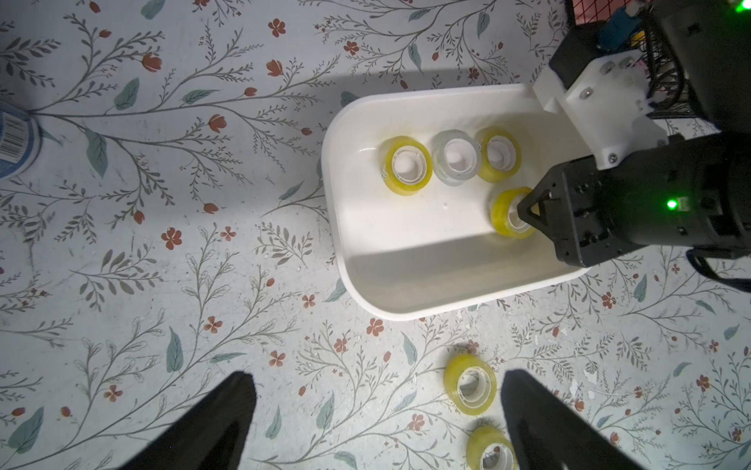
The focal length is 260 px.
Suppose the picture were reflected as in a mirror. Where would the gripper sit relative to the colourless roll at (x=455, y=157), left or right?

Right

From the camera's view, which way should the gripper move to get away from the colourless roll at (x=455, y=157): left or right?

Left

